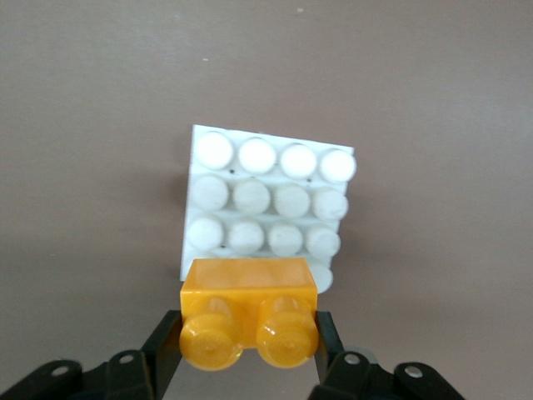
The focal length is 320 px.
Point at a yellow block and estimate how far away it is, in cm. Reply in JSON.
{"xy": [241, 303], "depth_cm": 14.7}
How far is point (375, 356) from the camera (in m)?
0.328
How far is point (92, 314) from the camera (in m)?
0.268
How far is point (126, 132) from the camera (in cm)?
23.4
